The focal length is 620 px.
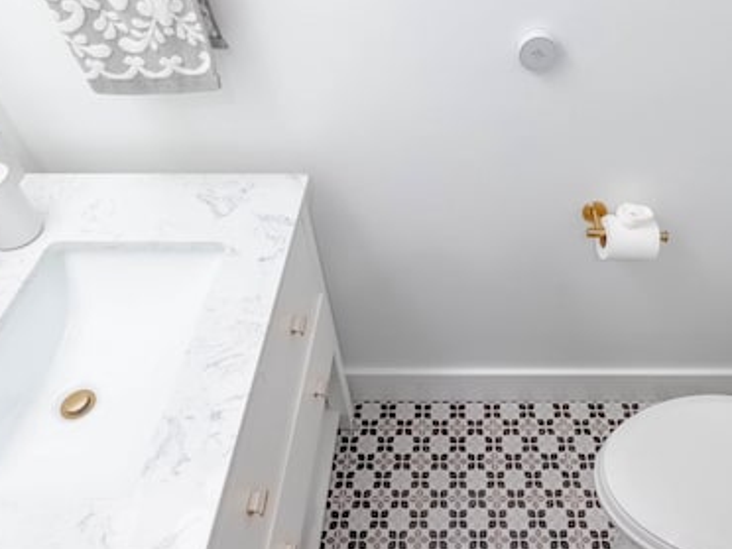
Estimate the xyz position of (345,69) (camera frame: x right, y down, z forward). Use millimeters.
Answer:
(-33, -360, 1068)

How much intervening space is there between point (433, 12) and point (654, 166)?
0.54 meters

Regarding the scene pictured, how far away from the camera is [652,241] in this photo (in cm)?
115

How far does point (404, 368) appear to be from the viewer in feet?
5.67

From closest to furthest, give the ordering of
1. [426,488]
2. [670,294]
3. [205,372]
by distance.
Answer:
[205,372]
[670,294]
[426,488]

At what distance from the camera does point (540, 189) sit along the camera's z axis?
1.22 meters

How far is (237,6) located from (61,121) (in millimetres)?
448

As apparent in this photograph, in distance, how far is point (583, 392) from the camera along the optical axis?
1.73m

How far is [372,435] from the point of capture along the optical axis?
70.1 inches

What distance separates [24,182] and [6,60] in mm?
220

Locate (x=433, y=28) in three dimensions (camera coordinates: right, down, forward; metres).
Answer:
(0.11, -0.41, 0.99)

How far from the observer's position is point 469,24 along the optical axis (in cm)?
98

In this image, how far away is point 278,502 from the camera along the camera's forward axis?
1.11 meters

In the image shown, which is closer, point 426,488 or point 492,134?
point 492,134

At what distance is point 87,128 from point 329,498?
106cm

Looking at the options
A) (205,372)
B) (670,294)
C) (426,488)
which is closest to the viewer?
(205,372)

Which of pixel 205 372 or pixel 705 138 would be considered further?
pixel 705 138

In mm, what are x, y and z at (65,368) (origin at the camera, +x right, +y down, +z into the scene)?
(-472, 146, 1073)

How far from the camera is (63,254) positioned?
1.15 m

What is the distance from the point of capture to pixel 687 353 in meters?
1.58

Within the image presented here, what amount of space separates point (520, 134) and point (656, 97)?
0.83ft

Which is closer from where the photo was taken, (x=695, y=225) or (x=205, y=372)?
(x=205, y=372)

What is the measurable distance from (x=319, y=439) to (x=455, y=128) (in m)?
0.83
